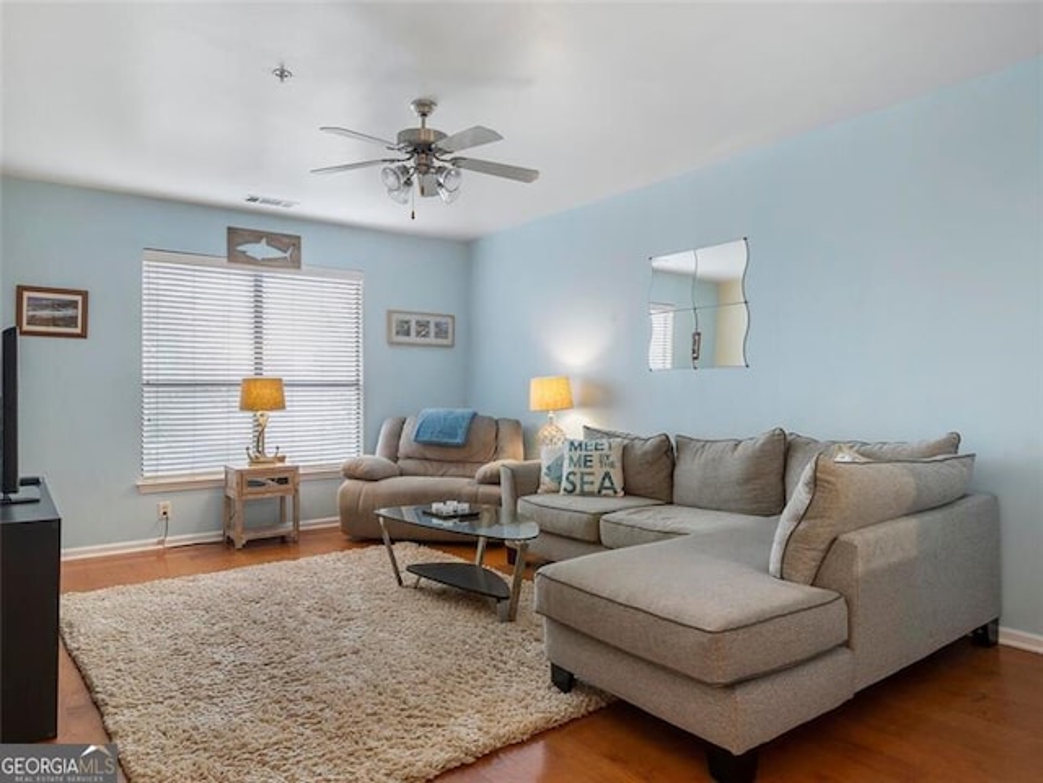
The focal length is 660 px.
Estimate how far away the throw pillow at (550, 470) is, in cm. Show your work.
Opposite edges: (552, 445), (551, 492)
Actual size ≈ 31.4 cm
Size in the image = √((552 - 551)² + (492 - 445)²) = 47 px
Distance from the camera = focal length · actual size / size in the image = 660 · 31.4 / 47 = 440.9 cm
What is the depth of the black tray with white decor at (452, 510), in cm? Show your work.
Opposite edges: (426, 509), (479, 509)
Actual size ≈ 29.9 cm
Size in the image = 479 - 426 = 53 px
Distance from the camera = focal length · actual size / size in the image = 660 · 29.9 / 53 = 372.3 cm
